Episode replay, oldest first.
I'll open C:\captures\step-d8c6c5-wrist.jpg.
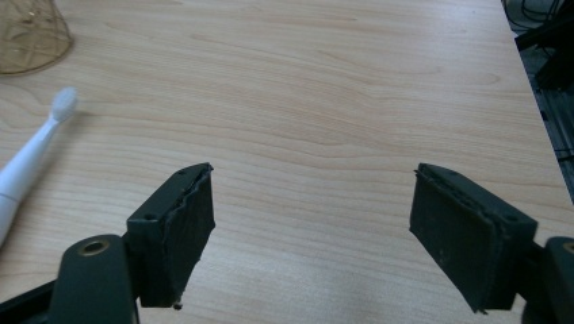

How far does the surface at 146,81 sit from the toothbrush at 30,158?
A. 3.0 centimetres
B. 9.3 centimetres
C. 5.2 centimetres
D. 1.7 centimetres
B
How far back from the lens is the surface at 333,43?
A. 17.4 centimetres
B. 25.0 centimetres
B
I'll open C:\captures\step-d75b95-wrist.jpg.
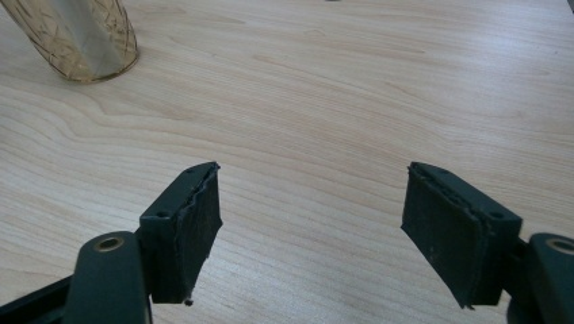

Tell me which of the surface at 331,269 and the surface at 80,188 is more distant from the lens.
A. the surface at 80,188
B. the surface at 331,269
A
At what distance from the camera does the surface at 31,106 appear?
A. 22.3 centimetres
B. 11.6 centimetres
A
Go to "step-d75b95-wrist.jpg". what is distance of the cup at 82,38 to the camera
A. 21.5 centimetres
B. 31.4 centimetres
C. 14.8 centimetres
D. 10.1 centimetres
A
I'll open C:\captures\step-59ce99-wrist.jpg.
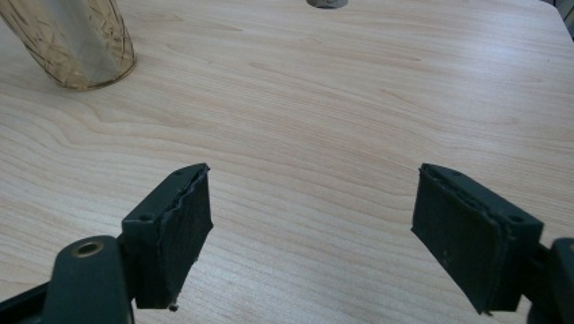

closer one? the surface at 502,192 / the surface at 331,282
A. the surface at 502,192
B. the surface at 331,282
B
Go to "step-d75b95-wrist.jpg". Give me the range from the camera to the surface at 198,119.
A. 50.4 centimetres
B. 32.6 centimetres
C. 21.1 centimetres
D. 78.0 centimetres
C
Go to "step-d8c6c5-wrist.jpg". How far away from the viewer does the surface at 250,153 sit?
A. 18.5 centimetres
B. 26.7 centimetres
A
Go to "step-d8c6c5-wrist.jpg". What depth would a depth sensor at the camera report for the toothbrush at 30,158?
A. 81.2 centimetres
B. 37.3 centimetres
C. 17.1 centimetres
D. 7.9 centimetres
C
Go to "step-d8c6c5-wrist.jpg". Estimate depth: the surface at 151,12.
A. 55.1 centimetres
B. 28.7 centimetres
B
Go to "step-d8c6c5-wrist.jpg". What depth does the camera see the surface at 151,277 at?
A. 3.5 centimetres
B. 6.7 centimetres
B
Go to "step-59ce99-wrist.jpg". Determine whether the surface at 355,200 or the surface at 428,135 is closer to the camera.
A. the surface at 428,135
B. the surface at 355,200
B
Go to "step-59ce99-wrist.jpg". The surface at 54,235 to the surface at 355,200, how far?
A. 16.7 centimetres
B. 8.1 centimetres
A
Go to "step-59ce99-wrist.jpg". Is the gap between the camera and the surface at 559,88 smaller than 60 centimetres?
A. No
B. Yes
B
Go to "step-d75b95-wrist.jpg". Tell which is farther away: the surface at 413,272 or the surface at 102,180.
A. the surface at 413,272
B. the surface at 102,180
B
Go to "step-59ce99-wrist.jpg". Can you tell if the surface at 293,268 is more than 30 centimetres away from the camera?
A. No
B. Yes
A
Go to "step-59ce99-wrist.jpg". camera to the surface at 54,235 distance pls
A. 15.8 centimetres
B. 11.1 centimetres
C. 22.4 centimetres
A
